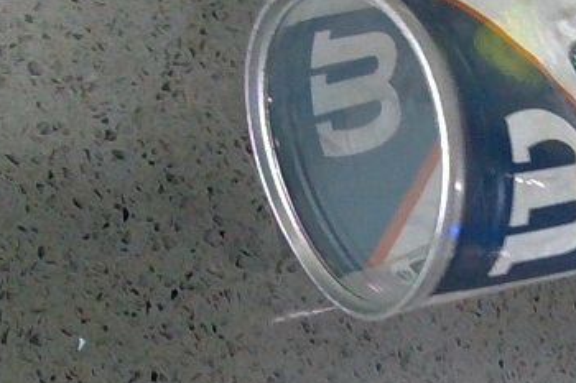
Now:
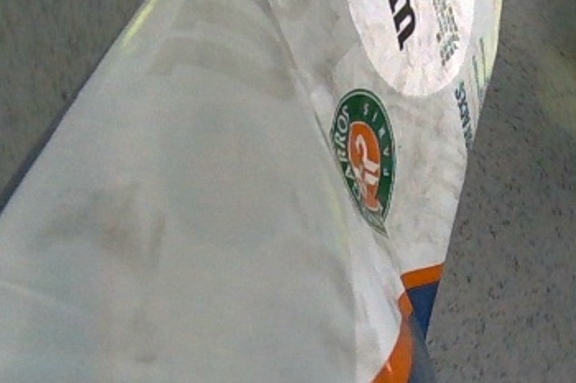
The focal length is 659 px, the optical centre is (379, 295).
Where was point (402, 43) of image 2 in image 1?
moved
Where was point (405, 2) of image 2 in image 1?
moved
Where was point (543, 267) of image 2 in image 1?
out of view
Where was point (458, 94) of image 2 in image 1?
moved
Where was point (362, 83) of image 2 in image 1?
moved
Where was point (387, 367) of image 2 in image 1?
moved
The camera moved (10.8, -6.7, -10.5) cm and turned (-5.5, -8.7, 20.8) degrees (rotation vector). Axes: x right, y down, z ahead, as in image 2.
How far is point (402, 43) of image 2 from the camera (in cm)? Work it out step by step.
In image 1: it moved, so can't triangulate
Depth by eye ≈ 13.9 cm
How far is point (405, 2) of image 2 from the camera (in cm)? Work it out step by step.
In image 1: it moved, so can't triangulate
Depth by eye ≈ 14.1 cm
